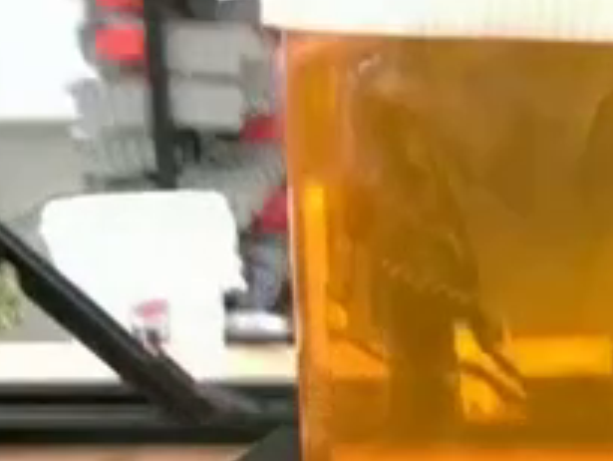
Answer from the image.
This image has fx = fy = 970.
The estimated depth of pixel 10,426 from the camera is 656 millimetres.
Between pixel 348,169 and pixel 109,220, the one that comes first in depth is pixel 348,169.
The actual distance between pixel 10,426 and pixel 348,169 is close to 629 millimetres.
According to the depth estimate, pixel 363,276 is 77 millimetres from the camera.
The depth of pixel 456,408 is 77 millimetres.
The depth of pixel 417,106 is 70 millimetres.
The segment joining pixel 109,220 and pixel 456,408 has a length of 2250 millimetres.
